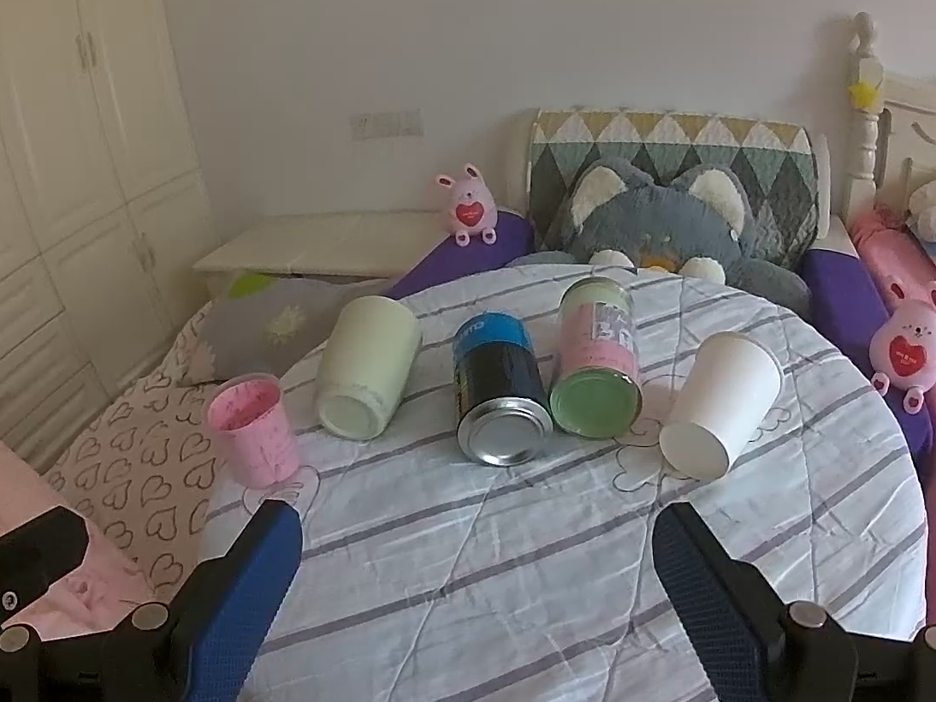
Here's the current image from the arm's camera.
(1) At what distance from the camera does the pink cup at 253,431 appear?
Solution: Roughly 33.5 centimeters.
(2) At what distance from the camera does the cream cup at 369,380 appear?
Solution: Roughly 38.6 centimeters.
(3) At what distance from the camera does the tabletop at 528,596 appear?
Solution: Roughly 28.1 centimeters.
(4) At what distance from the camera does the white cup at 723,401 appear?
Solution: Roughly 31.3 centimeters.
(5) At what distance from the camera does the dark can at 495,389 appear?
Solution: Roughly 34.9 centimeters.
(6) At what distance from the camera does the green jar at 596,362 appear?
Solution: Roughly 35.4 centimeters.
